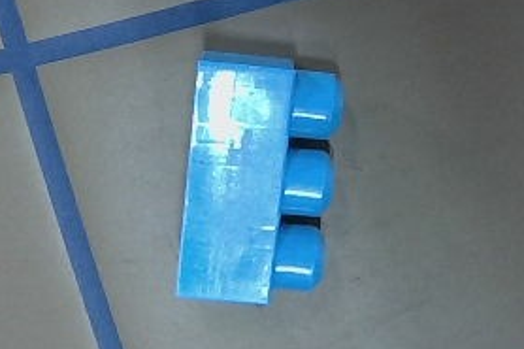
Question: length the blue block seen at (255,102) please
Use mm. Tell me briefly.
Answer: End to end, the blue block seen at (255,102) spans about 97 mm.

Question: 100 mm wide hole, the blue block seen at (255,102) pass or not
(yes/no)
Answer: Yes.

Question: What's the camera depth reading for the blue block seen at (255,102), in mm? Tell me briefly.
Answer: Looking through the camera, the blue block seen at (255,102) is about 332 mm away.

